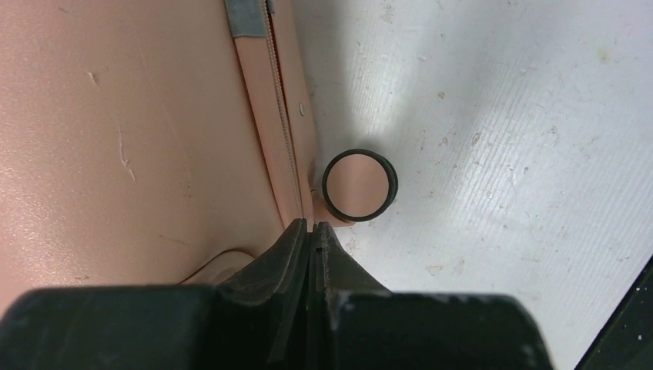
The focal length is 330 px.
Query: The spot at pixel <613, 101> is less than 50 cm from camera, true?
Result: Yes
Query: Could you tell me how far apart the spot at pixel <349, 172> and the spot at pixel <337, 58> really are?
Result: Estimated: 9.3 cm.
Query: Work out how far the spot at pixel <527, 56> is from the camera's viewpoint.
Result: Close to 23.9 cm.
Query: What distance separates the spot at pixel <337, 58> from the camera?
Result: Looks like 27.0 cm.
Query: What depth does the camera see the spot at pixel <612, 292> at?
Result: About 27.2 cm.
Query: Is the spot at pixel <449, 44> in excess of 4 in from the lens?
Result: Yes
